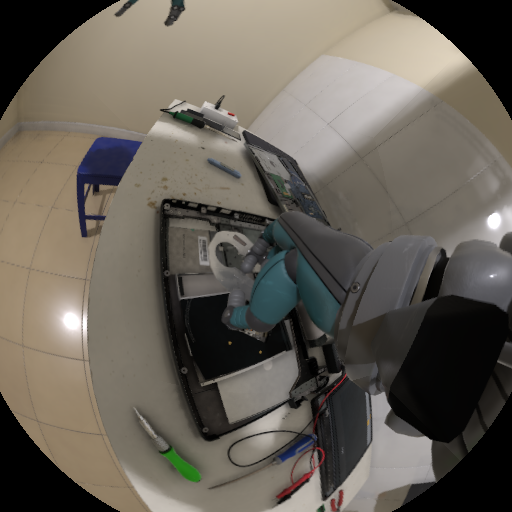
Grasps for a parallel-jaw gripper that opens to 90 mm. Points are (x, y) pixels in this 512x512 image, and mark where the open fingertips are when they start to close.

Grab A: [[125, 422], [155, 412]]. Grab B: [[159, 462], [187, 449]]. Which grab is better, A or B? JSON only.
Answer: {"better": "B", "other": "off_balance"}

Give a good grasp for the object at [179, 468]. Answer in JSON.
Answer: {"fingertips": [[152, 454], [179, 441]]}

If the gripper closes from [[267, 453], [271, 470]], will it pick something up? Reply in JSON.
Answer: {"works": true}

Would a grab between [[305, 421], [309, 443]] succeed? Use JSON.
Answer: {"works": false, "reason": "slips"}

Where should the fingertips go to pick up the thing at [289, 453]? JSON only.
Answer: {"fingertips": [[283, 443], [292, 457]]}

